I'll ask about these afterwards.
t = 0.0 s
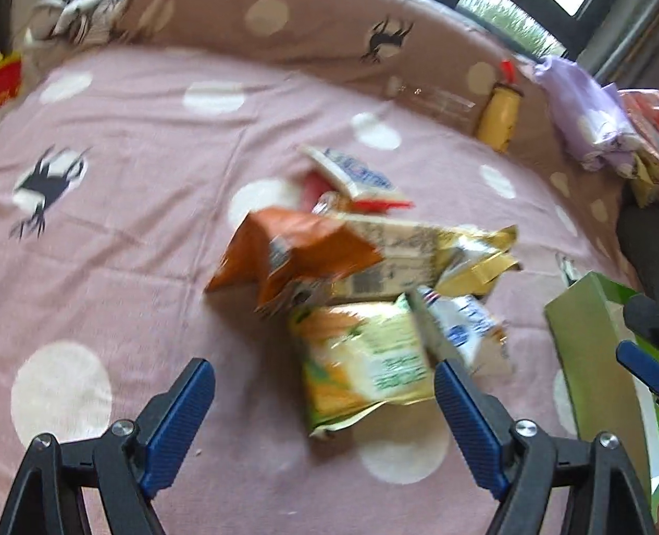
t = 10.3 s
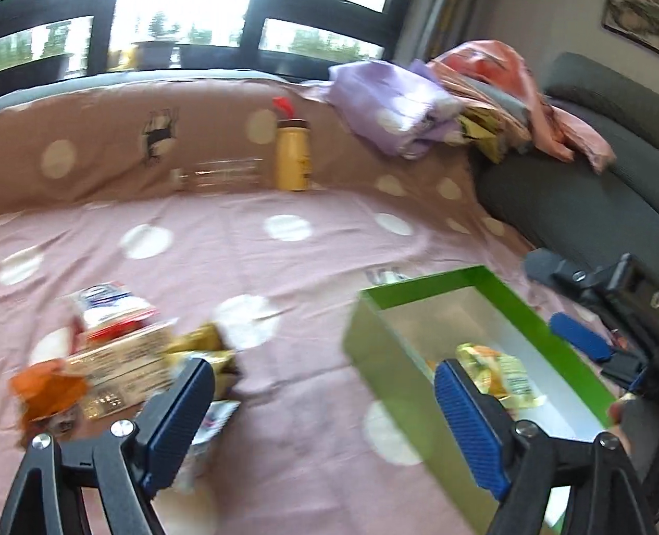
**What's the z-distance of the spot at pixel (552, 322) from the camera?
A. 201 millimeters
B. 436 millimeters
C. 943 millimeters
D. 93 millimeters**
A

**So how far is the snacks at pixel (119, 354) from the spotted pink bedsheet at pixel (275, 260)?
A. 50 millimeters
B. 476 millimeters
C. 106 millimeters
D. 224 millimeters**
D

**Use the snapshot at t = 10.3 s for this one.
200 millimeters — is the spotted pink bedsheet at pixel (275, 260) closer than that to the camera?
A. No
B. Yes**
A

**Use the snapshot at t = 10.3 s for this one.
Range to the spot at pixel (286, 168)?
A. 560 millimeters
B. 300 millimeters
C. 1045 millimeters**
A

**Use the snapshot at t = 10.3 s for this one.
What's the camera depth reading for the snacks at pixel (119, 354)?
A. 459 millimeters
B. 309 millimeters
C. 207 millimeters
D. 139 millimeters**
C

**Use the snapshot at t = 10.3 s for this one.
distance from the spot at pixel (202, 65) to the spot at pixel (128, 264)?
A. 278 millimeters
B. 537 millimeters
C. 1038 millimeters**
C

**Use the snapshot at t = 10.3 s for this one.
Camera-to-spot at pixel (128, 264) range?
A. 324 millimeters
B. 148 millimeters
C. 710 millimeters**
A

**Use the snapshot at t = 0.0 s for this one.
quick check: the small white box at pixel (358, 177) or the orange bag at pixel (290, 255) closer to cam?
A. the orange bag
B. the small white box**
A

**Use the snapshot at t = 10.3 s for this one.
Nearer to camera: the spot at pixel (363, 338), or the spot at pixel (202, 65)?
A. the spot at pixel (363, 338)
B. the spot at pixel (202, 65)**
A

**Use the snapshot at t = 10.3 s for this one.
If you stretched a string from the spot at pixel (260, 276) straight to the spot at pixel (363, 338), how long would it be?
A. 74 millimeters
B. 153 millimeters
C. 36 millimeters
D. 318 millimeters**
B

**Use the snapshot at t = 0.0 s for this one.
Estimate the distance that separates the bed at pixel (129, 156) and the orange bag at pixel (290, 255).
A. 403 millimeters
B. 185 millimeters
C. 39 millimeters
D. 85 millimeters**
B

